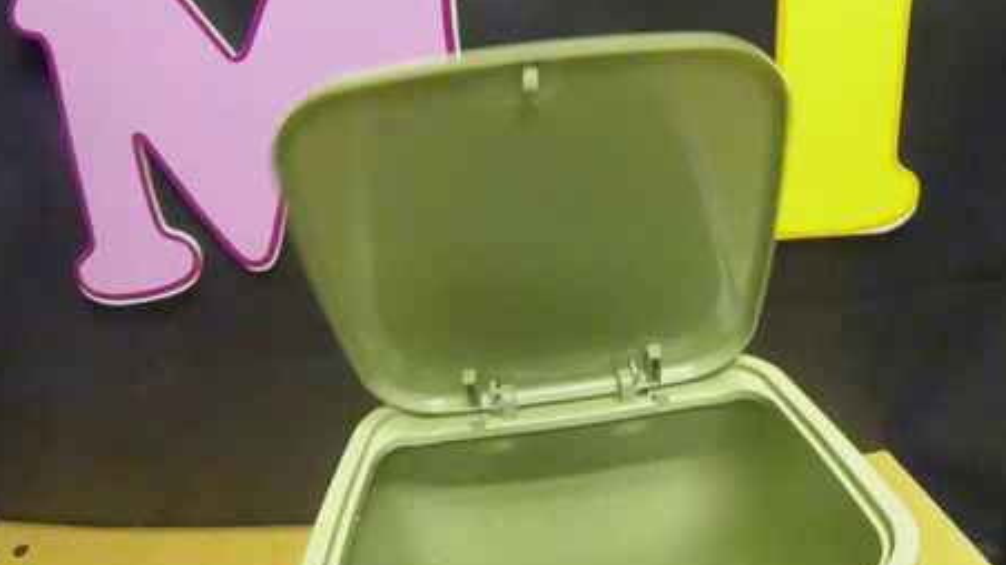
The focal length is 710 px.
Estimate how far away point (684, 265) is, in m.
0.309
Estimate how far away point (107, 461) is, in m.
0.574
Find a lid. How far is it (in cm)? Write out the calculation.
Position in the image: (537, 216)
Endpoints: (298, 252), (779, 194)
Size in the image = √((779 - 298)² + (252 - 194)²) = 484 px
Physical size ≈ 20.2 cm
Distance from the camera = focal length · physical size / size in the image = 710 · 20.2 / 484 = 29.6 cm
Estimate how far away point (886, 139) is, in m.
0.499
